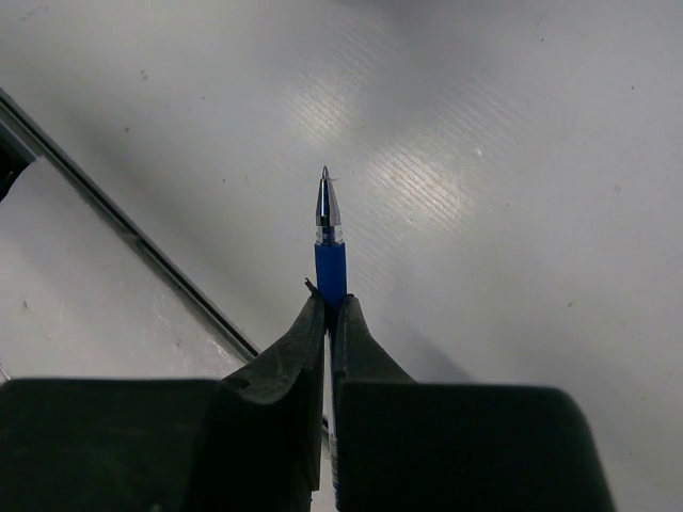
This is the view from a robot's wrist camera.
point (x=633, y=457) z distance from camera (centimetres) = 20.0
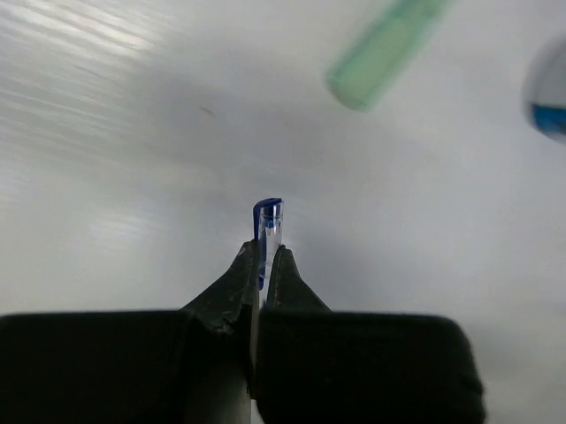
point (x=364, y=136) z distance from camera (centimetres) = 20.4
